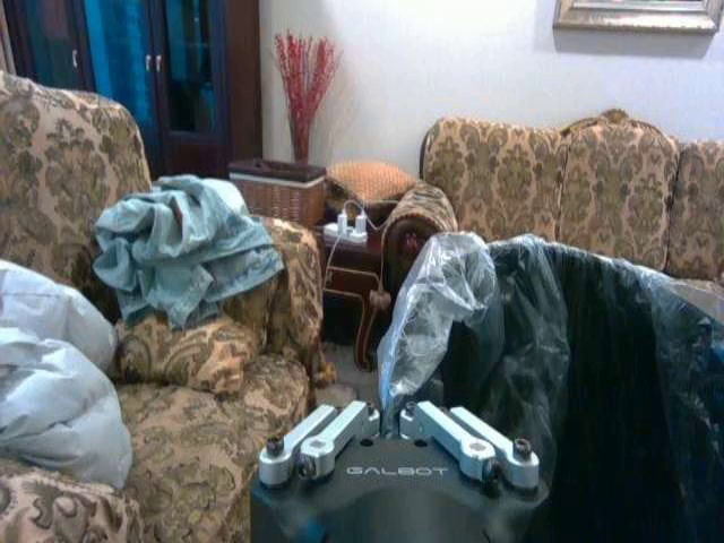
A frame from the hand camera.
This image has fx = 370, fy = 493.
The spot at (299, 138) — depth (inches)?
The distance between the lens and the spot at (299, 138) is 89.5 inches.

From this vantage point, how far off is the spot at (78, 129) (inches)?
In camera coordinates, the spot at (78, 129) has a depth of 40.8 inches.

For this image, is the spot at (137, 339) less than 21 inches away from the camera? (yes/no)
no

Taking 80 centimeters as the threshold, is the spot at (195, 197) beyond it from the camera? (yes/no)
yes

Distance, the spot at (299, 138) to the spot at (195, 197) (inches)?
The actual distance between the spot at (299, 138) and the spot at (195, 197) is close to 50.6 inches.

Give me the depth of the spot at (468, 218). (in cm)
Measured from the camera, the spot at (468, 218) is 202.9 centimeters away.

